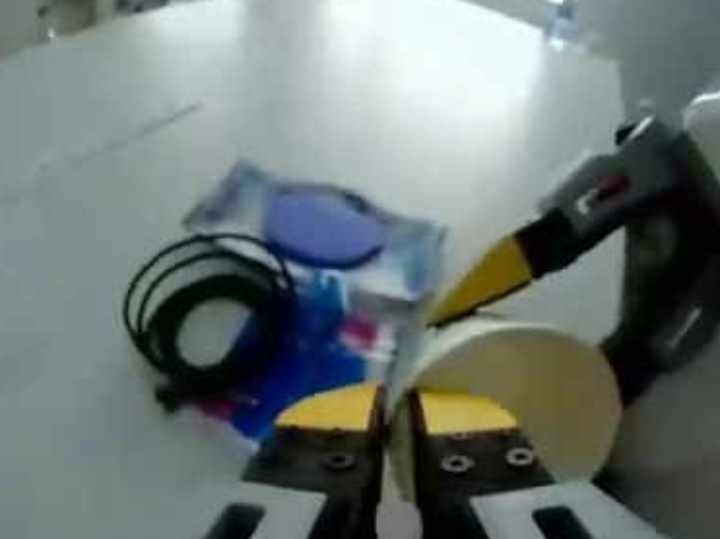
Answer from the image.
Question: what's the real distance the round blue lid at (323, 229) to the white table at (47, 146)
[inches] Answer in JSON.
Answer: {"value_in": 14.8}

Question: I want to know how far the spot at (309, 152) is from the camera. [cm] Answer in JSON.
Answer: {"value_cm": 45.4}

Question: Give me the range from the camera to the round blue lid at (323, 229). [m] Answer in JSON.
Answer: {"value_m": 0.350}

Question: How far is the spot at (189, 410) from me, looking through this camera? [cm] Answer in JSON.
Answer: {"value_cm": 23.4}

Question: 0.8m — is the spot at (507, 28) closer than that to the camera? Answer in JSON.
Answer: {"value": false}

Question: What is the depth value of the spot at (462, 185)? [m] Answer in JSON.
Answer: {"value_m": 0.457}

